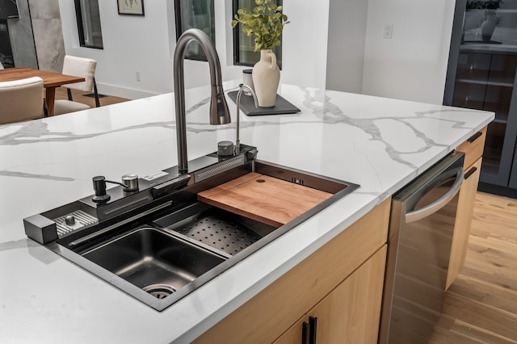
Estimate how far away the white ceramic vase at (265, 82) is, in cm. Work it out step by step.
Edge pixels: (265, 49), (265, 107)
True size ~ 24.3 cm
Size in the image = 107 - 49 = 58 px
Focal length ~ 480 px
Depth = focal length * true size / size in the image = 480 * 24.3 / 58 = 201.1 cm
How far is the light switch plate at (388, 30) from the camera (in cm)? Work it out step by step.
Edge pixels: (388, 23), (387, 38)
True size ~ 12.3 cm
Size in the image = sqrt((388 - 387)**2 + (38 - 23)**2) = 15 px
Depth = focal length * true size / size in the image = 480 * 12.3 / 15 = 393.6 cm
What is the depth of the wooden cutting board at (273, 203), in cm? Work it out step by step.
Edge pixels: (198, 199), (332, 194)
True size ~ 36.6 cm
Size in the image = sqrt((332 - 198)**2 + (199 - 194)**2) = 134 px
Depth = focal length * true size / size in the image = 480 * 36.6 / 134 = 131.1 cm
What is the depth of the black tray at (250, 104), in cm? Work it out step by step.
Edge pixels: (234, 103), (300, 109)
True size ~ 27.8 cm
Size in the image = sqrt((300 - 234)**2 + (109 - 103)**2) = 66 px
Depth = focal length * true size / size in the image = 480 * 27.8 / 66 = 202.2 cm
